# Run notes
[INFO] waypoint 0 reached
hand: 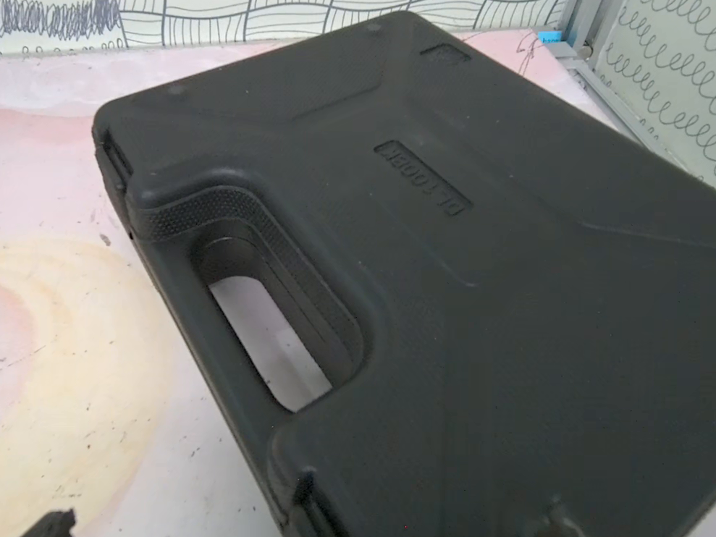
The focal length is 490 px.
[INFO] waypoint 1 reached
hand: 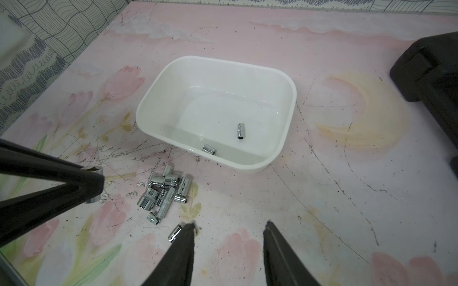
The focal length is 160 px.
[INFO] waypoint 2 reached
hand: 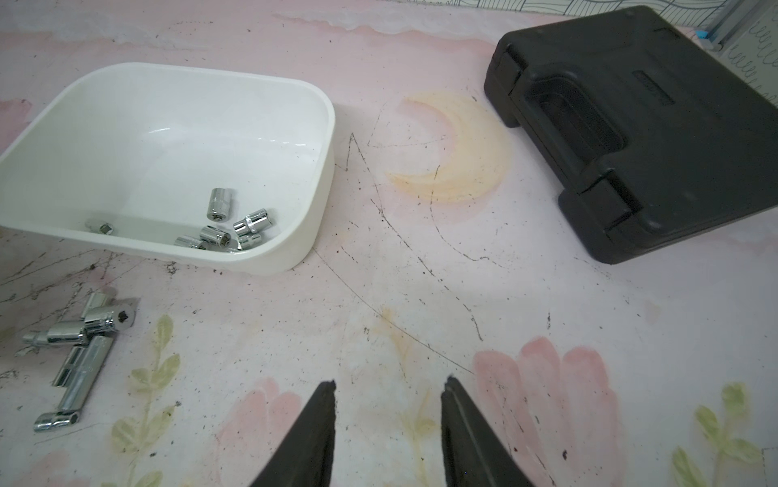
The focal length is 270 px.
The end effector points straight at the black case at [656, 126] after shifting 224 mm right and 65 mm up.
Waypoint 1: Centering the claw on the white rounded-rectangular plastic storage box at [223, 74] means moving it 8 mm left and 56 mm up.
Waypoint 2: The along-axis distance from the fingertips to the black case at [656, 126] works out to 180 mm.
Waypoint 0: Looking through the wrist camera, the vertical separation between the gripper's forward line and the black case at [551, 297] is 10 mm up.
